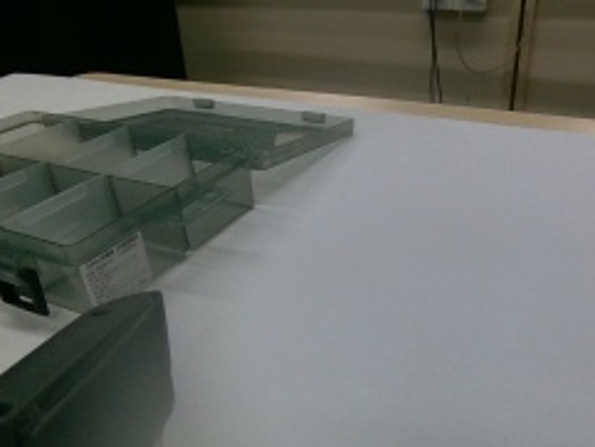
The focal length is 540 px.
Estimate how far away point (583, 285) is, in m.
0.259
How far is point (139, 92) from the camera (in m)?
0.558
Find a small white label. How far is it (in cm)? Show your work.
Pixel: (117, 272)
Edge pixels: (82, 281), (148, 257)
Size in pixels = sqrt((148 - 82)**2 + (281 - 257)**2) = 70 px
Actual size ~ 3.3 cm
Distance = focal length * actual size / size in pixels = 540 * 3.3 / 70 = 25.5 cm
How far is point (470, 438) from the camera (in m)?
0.187
